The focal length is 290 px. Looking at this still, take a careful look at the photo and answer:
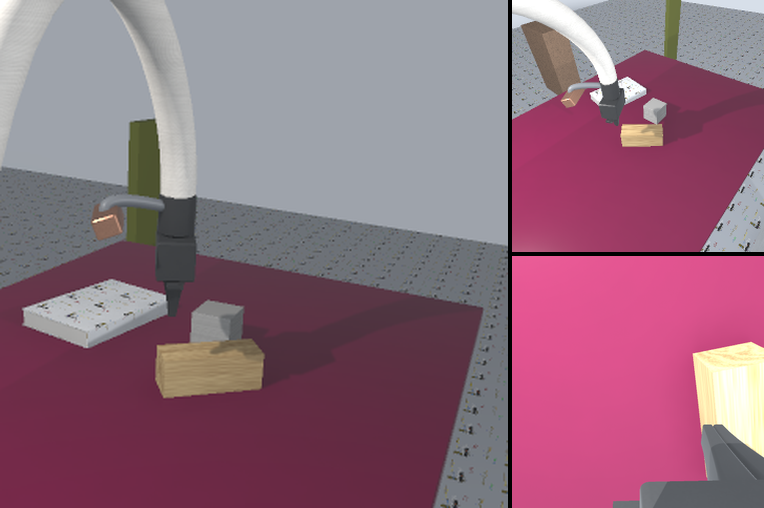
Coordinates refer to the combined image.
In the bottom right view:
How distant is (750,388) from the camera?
215 millimetres

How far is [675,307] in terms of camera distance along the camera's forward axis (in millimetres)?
241

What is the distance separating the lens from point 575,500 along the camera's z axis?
0.30 metres

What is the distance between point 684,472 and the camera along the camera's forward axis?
0.30 meters

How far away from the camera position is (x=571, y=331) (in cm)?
24.0

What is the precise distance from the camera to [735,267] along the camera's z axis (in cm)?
23.4

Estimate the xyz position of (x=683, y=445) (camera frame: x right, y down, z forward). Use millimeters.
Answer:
(46, 63, 290)

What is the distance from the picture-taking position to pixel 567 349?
0.803ft

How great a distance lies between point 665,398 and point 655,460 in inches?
2.70

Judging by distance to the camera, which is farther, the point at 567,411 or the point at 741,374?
the point at 567,411

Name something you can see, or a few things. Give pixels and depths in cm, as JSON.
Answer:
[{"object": "block", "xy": [744, 395], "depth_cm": 21.7}]

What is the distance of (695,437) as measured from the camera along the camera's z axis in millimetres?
288

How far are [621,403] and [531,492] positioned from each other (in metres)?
0.13

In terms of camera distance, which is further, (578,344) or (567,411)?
(567,411)

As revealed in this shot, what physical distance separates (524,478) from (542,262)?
202 mm

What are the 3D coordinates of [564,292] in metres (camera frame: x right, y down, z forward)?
(-0.058, -0.071, 0.229)

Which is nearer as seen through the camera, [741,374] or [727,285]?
[741,374]

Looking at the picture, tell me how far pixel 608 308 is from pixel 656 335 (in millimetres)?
45
